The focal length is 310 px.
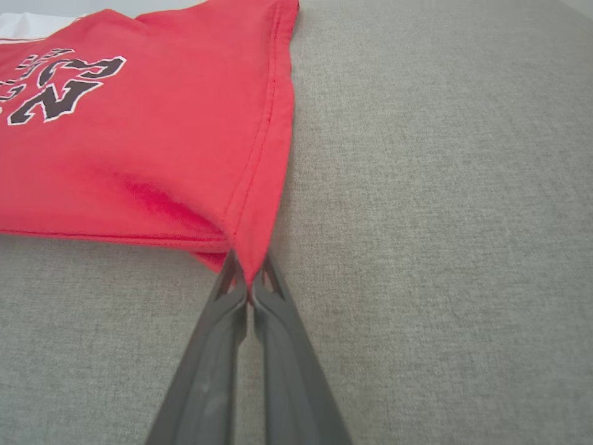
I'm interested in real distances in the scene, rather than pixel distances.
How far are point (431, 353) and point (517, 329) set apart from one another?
35mm

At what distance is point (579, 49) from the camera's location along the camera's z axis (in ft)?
0.820

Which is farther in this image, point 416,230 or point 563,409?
point 416,230

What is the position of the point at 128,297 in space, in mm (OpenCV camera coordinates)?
(-80, 36, 134)

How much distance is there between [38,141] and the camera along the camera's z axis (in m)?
0.181

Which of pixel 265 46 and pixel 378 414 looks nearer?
pixel 378 414

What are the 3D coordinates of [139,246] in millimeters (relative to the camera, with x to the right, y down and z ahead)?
(-81, 12, 149)

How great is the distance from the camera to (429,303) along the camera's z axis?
0.129 meters

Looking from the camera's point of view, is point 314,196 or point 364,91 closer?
point 314,196

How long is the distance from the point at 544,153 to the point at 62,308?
10.24 inches

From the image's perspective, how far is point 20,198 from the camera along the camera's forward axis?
15.0 cm

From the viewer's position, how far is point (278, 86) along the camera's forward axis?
0.210m

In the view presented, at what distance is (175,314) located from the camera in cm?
13.0

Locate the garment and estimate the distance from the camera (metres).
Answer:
[113,161], 0.159 metres

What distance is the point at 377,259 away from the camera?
14.0 centimetres

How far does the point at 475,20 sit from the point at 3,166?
379mm

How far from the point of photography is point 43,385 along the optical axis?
115 millimetres

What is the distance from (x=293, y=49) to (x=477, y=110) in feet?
0.482
